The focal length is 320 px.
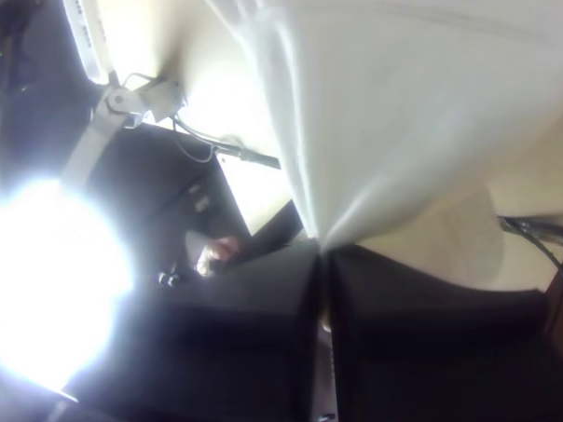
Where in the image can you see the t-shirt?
(439, 68)

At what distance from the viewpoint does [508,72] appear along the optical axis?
0.483ft

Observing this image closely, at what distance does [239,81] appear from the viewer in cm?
36.9

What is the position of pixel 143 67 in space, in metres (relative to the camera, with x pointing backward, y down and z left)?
(-0.532, -0.261, 0.277)

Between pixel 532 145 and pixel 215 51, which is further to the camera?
pixel 215 51

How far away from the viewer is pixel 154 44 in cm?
45.3

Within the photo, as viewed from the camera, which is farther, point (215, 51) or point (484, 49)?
point (215, 51)

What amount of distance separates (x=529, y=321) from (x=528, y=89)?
184 millimetres

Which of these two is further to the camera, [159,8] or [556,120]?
[159,8]

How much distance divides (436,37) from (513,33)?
2.11 inches

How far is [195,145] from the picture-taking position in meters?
0.56

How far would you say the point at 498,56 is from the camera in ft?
0.49

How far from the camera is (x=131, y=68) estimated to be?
57.2cm

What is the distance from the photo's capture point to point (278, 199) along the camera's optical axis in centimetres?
48.2

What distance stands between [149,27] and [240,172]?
292 mm

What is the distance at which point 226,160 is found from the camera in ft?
1.68

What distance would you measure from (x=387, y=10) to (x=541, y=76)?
0.372 feet

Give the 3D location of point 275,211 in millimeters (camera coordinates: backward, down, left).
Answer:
(-511, 0, 10)
